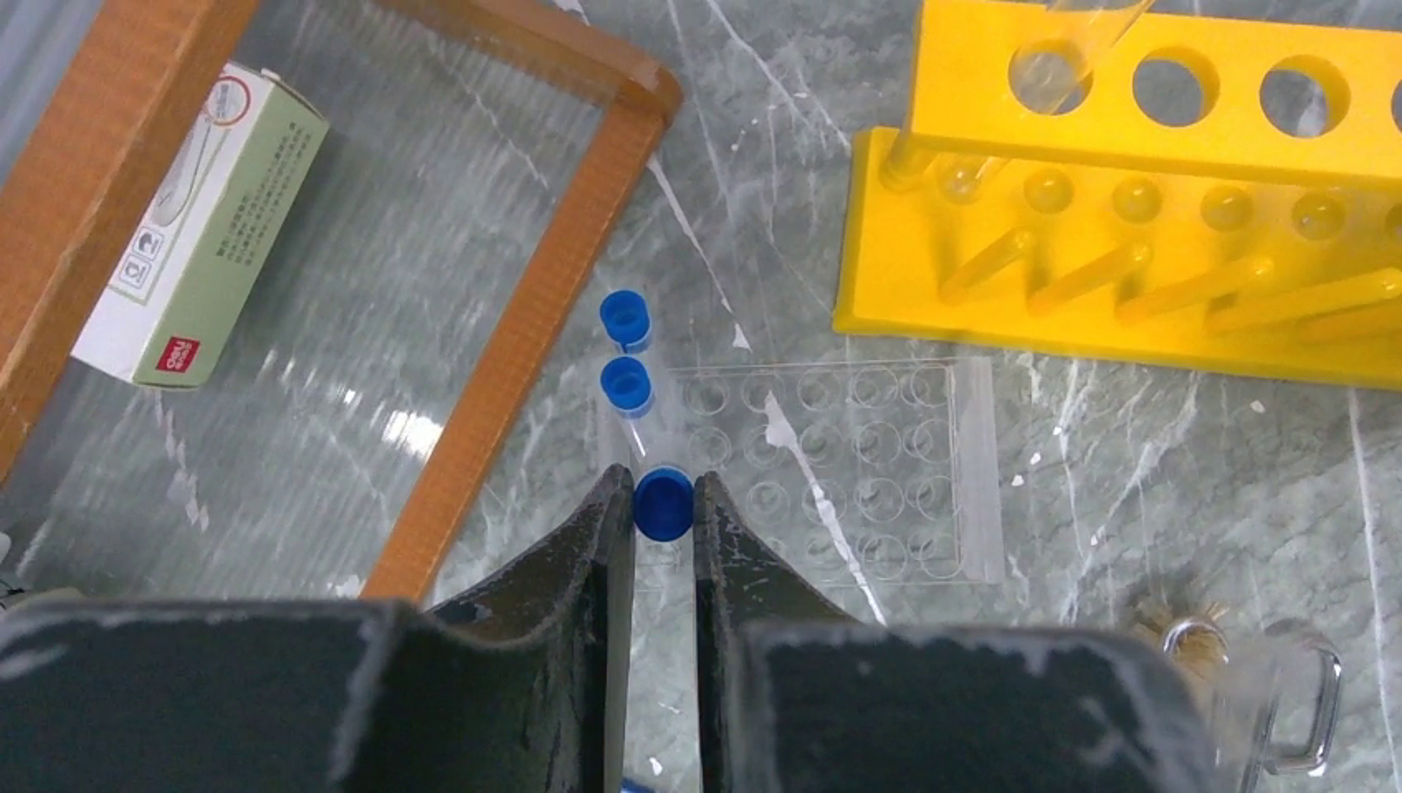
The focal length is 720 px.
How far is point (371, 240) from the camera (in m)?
0.285
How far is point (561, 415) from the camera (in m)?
0.278
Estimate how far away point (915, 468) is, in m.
0.268
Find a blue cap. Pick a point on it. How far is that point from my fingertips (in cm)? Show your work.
Where the fingertips would meet: at (670, 485), depth ~ 14.9 cm
Blue cap: at (663, 488), depth ~ 13.5 cm
Ahead = object depth - fingertip depth = 13.5 - 14.9 = -1.4 cm
Right of the fingertips ~ -0.1 cm
Down from the fingertips ~ -0.1 cm
Distance = sqrt(ahead**2 + right**2 + down**2) = sqrt((-1.4)**2 + (-0.1)**2 + (-0.1)**2) = 1.4 cm
